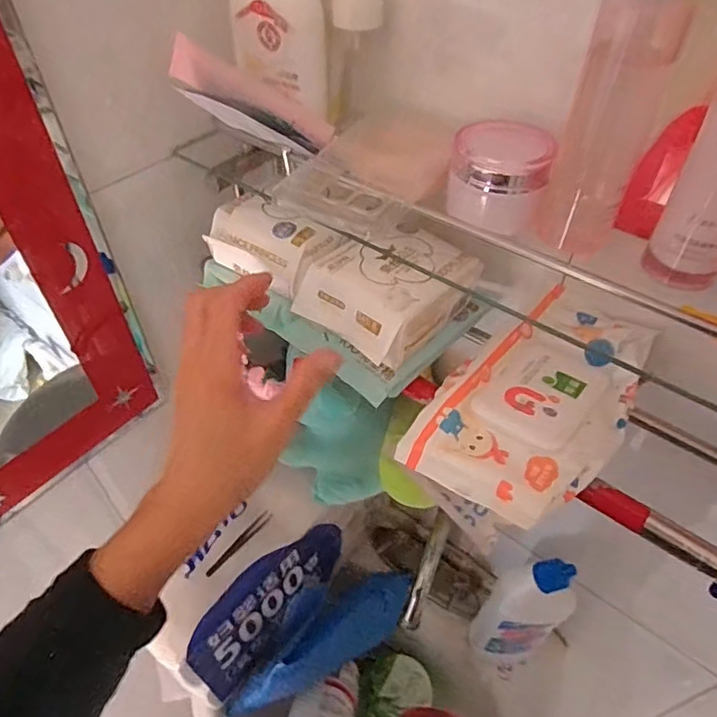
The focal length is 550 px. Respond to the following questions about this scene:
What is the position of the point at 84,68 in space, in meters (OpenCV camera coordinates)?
(-0.181, -0.191, 0.366)

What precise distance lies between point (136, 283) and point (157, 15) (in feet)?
0.661

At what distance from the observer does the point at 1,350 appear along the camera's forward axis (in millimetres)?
1667

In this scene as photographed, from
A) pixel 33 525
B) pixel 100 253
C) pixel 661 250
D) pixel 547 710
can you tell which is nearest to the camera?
pixel 661 250

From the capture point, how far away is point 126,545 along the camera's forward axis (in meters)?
0.331

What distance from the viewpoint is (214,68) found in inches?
15.43

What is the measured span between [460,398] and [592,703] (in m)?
0.837

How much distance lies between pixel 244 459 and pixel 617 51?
30.0 cm

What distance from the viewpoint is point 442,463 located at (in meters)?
0.348

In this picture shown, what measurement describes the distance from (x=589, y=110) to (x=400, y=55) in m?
0.163

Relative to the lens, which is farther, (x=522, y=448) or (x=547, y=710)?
(x=547, y=710)

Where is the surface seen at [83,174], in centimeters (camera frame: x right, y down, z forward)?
(-19.6, -13.1, 39.5)

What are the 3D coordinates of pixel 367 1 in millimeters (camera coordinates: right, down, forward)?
(7, -248, 386)

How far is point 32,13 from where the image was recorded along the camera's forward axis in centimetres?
32.9

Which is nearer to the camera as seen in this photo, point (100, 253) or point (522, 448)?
point (522, 448)

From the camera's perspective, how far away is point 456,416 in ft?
1.179

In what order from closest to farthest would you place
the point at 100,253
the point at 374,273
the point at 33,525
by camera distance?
the point at 374,273 < the point at 100,253 < the point at 33,525

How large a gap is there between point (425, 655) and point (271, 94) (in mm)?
730

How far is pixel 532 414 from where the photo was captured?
0.359 meters

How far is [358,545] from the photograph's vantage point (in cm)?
80.2

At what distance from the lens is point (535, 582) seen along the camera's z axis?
0.570 metres

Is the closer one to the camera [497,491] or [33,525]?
[497,491]

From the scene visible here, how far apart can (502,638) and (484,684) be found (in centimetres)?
9.6
